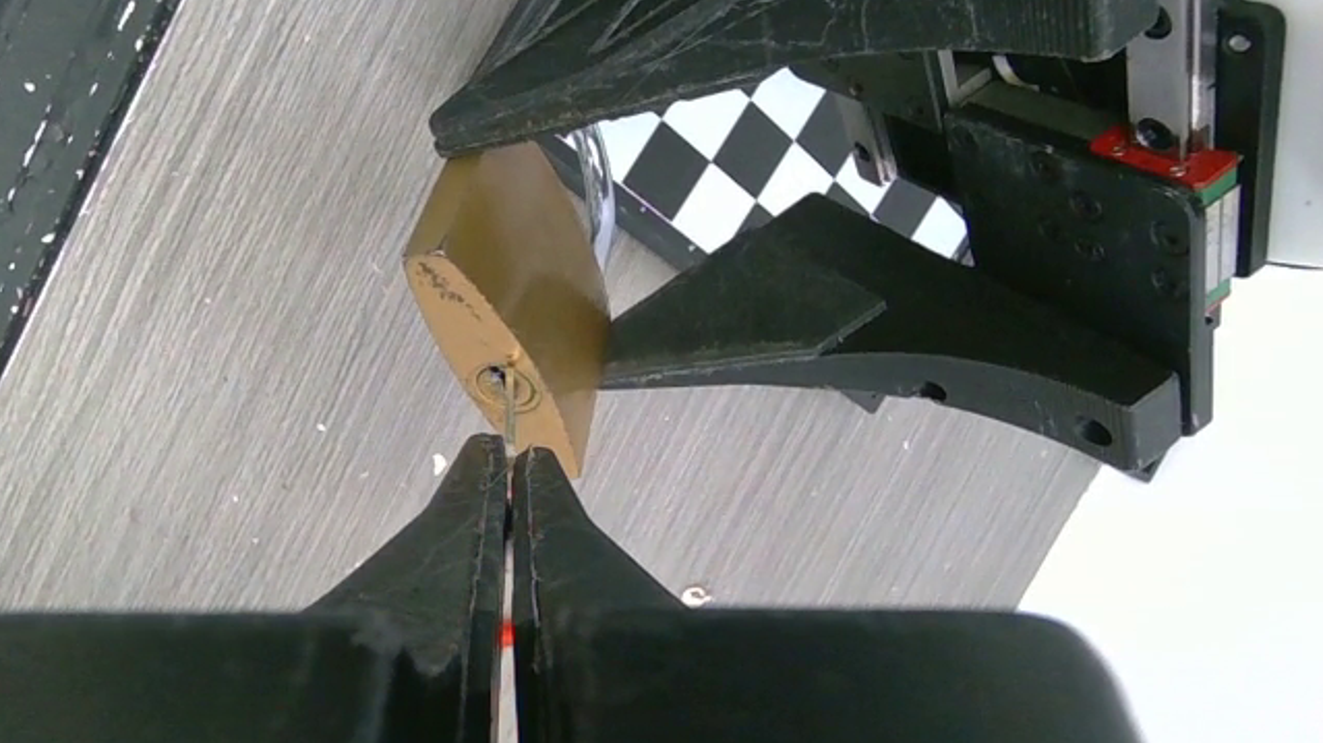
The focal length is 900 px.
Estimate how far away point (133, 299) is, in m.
0.362
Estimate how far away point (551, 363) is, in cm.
18.3
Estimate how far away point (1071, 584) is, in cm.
69.1
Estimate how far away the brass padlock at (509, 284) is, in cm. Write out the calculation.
Real size: about 6.8 cm
Endpoints: (455, 158), (583, 455)
Size in the image = sqrt((583 - 455)^2 + (455 - 158)^2) = 323 px
Distance from the camera = focal length * real size / size in the image = 900 * 6.8 / 323 = 18.9 cm
